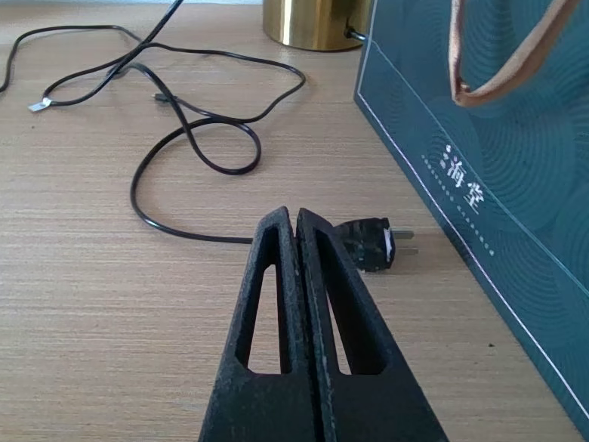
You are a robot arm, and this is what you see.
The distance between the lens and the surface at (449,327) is 10.9 inches.
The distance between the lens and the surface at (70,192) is 13.1 inches.
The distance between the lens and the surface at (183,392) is 9.2 inches.
